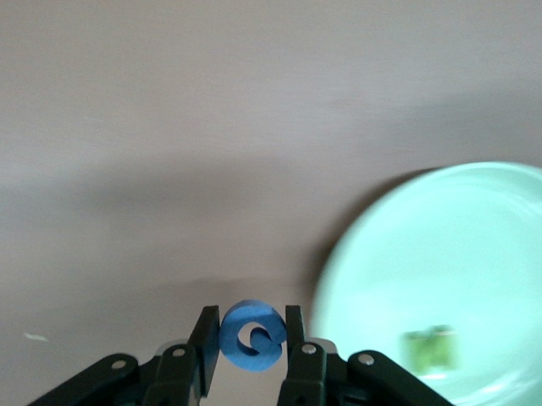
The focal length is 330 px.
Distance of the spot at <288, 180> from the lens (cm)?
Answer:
21.0 cm
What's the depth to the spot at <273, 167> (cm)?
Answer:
20.8 cm
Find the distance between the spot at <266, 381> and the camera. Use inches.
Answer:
9.1 in
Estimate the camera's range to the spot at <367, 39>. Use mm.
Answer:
200 mm
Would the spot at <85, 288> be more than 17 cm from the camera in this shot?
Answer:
Yes
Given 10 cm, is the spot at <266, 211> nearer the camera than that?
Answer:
No
